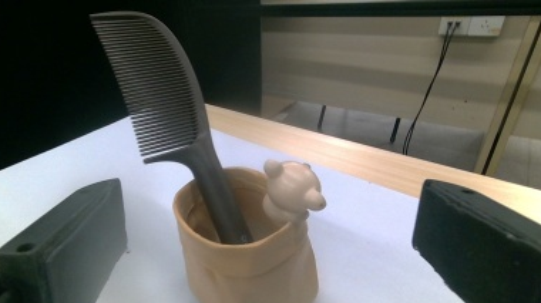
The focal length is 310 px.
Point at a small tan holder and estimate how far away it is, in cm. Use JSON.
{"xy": [252, 280], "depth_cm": 15.4}
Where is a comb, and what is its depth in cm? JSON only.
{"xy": [157, 81], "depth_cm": 19.1}
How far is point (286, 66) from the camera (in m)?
1.591
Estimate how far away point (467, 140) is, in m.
1.504
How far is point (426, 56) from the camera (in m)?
1.133
